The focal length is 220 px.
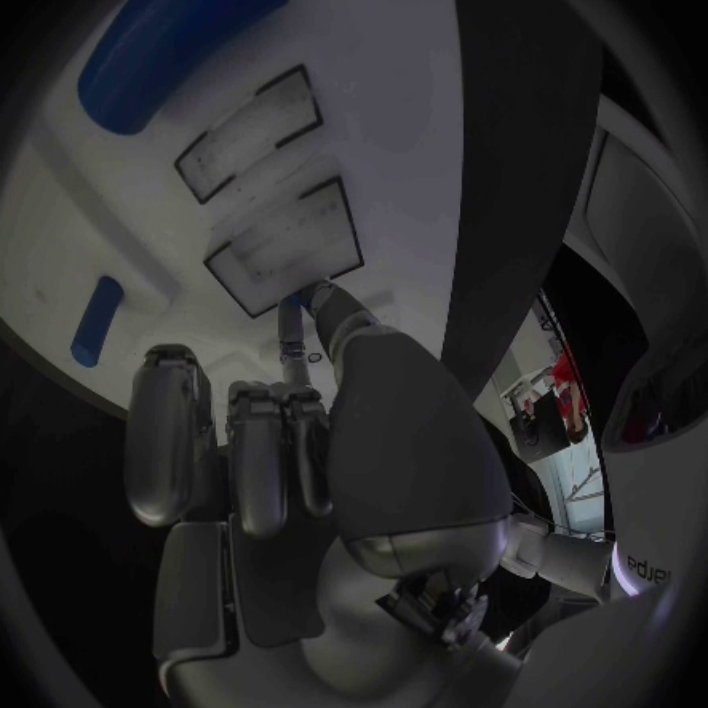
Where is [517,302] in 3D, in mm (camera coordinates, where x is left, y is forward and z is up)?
(-183, 201, 46)

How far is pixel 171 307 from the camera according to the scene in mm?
108

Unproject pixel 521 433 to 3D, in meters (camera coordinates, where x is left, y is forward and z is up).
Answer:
(-1.320, 1.357, -0.486)

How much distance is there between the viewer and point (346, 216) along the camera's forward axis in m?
0.08

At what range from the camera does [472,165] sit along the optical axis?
3.55 inches

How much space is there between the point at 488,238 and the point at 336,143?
0.12 meters

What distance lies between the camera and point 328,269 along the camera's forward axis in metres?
0.10

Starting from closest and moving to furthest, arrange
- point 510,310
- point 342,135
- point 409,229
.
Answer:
point 342,135 < point 409,229 < point 510,310

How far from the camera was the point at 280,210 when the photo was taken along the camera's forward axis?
0.249 ft

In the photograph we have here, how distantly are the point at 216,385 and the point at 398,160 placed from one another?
207mm

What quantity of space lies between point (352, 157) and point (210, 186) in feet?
0.20

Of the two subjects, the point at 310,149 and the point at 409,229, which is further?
the point at 409,229

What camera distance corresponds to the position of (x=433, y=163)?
8.8 centimetres

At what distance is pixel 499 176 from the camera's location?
96 millimetres

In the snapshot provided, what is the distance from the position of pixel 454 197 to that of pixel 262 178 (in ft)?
0.33

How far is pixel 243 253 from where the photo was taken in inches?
3.28

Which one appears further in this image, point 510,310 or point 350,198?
point 510,310

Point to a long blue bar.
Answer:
(176, 43)
